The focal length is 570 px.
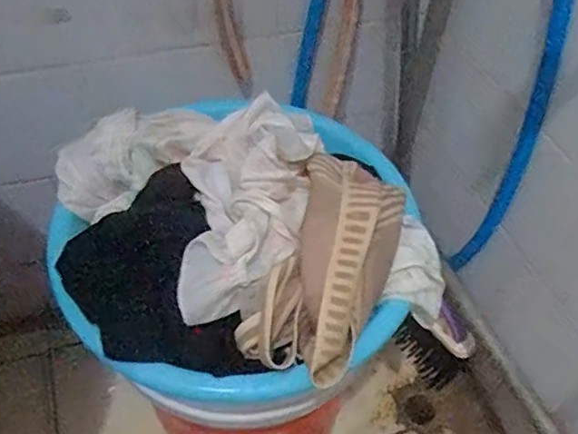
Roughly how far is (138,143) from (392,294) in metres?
0.262

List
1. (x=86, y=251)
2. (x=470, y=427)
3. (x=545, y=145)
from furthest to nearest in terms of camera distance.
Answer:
(x=470, y=427)
(x=545, y=145)
(x=86, y=251)

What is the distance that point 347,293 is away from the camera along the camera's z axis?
42.6cm

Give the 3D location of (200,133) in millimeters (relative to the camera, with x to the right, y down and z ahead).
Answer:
(-80, -75, 525)

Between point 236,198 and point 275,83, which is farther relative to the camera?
point 275,83

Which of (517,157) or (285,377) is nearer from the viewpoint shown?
(285,377)

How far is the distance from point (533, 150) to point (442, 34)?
0.617ft

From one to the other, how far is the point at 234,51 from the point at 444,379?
1.877 ft

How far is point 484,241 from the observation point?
731 millimetres

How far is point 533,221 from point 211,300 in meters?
0.407

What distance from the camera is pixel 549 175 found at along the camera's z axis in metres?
0.602

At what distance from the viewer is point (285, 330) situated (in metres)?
0.463

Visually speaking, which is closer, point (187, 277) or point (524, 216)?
point (187, 277)

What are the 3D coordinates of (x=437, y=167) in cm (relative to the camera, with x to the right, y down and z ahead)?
(20.4, -6.7, 77.6)

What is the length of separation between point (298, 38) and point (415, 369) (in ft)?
1.732

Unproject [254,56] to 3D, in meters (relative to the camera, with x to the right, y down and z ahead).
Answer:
(-0.041, -0.192, 0.694)

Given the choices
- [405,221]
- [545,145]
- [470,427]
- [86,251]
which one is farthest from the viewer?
[470,427]

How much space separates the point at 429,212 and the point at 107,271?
47.6cm

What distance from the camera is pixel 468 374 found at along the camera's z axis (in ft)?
2.832

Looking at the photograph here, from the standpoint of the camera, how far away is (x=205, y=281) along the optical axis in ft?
1.375

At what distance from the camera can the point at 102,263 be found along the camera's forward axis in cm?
49.0

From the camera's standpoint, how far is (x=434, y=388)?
0.868 m

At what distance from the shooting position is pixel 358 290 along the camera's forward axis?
1.445 feet
